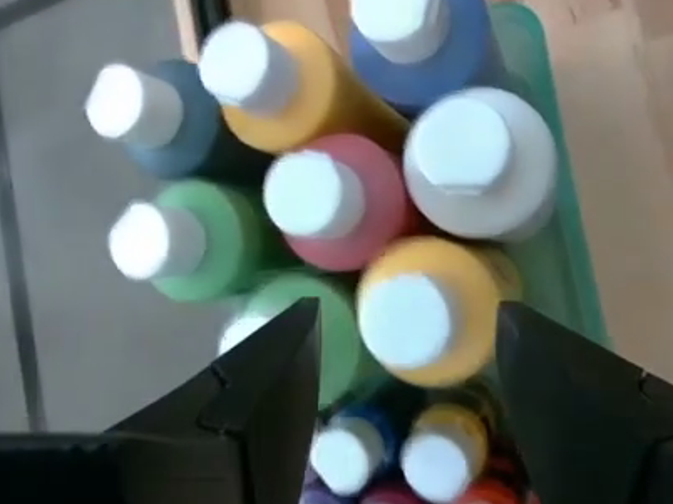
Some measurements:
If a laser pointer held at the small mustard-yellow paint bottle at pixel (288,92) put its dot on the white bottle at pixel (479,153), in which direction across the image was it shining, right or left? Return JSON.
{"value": "right"}
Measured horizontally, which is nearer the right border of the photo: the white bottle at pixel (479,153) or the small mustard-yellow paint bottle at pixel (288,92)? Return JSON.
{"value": "the white bottle"}
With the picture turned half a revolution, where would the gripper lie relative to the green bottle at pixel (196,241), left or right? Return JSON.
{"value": "left"}
